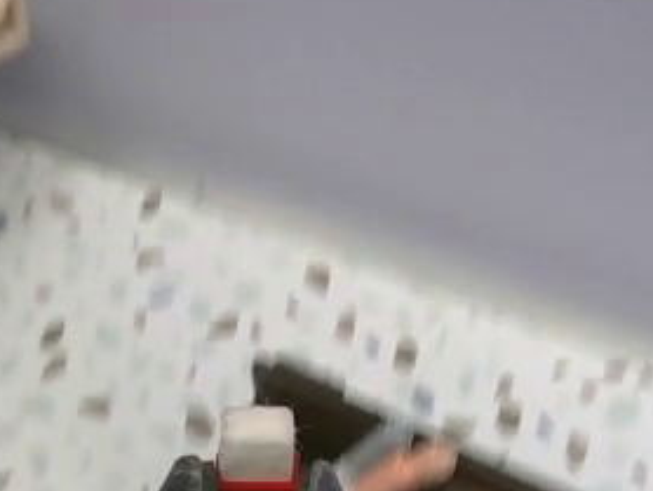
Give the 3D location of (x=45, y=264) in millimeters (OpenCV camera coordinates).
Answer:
(-182, 12, 592)

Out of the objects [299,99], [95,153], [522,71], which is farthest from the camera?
[95,153]

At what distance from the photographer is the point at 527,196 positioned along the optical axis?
0.558 m

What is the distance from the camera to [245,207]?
2.067 ft

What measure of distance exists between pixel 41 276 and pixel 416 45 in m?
0.271

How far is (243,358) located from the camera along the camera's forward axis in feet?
1.801

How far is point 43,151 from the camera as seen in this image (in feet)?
2.154

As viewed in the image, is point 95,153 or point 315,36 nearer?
point 315,36

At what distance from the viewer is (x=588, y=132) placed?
0.508m

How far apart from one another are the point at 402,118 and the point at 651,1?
156mm

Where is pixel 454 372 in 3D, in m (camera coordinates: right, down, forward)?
(0.075, 0.075, 0.548)

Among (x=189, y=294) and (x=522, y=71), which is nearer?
(x=522, y=71)

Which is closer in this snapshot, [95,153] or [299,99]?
[299,99]

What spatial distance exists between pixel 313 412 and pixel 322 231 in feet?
0.831

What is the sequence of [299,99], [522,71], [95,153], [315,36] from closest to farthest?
[522,71] < [315,36] < [299,99] < [95,153]

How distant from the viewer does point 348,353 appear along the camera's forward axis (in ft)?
1.818

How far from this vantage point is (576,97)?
19.51 inches

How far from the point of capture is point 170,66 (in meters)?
0.605

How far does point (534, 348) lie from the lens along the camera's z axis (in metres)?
0.560

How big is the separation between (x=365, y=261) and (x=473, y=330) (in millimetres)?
83

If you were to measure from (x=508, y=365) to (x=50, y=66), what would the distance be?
0.374m

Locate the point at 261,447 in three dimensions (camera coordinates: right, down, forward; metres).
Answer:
(-0.010, 0.030, 0.136)

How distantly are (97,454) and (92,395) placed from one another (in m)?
0.039
